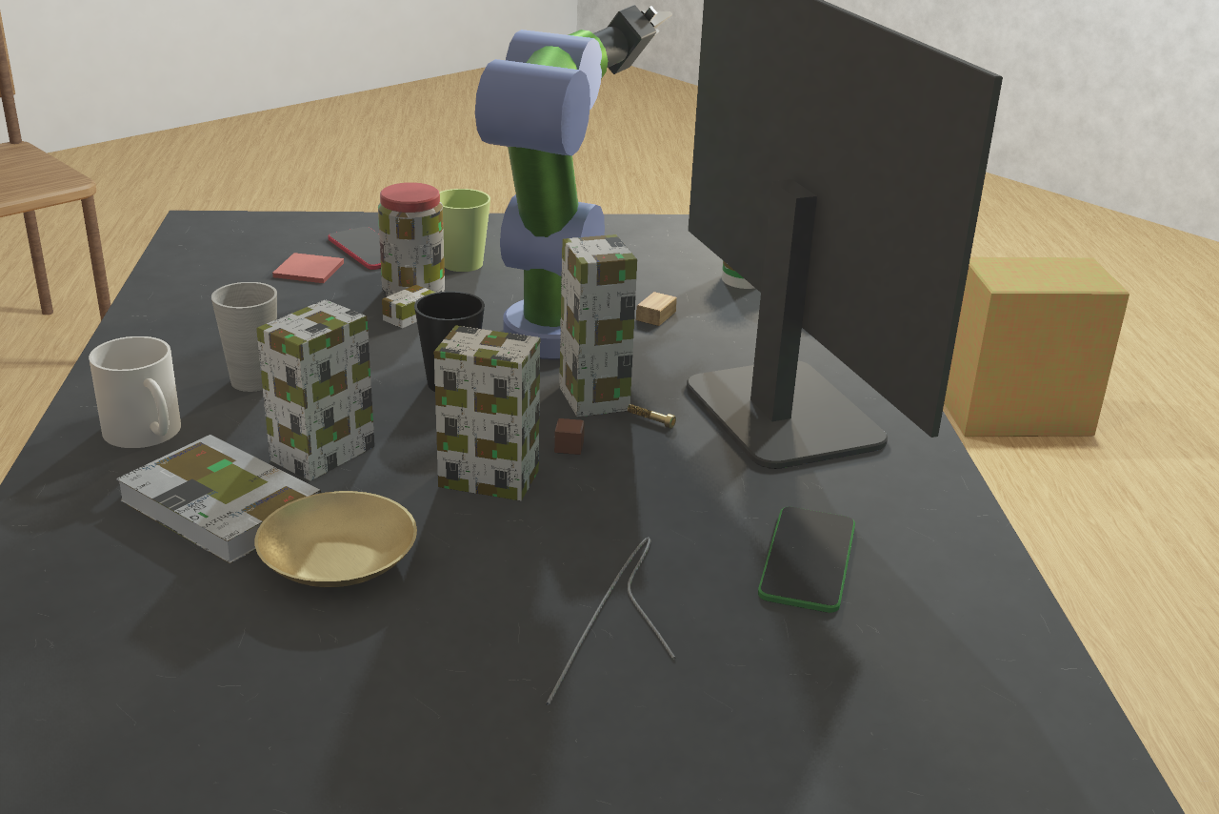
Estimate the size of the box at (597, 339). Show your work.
Real size ≈ 20.6 cm
Endpoints: (596, 414), (599, 236)
Size in the image = √((599 - 596)² + (414 - 236)²) = 178 px
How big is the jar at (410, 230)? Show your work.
Real size ≈ 13.6 cm
Endpoints: (408, 182), (414, 285)
Size in the image = √((414 - 408)² + (285 - 182)²) = 103 px
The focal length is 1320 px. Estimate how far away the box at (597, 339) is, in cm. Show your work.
Depth = focal length × real size / size in the image = 1320 × 20.6 / 178 = 152.8 cm
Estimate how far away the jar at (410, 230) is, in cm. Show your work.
Depth = focal length × real size / size in the image = 1320 × 13.6 / 103 = 174.3 cm
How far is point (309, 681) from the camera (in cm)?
111.6
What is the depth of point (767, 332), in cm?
149.6
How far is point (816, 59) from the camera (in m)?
1.36
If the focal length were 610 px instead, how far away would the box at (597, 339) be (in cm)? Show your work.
Depth = focal length × real size / size in the image = 610 × 20.6 / 178 = 70.6 cm
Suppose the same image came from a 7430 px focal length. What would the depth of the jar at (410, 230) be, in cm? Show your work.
Depth = focal length × real size / size in the image = 7430 × 13.6 / 103 = 981.0 cm
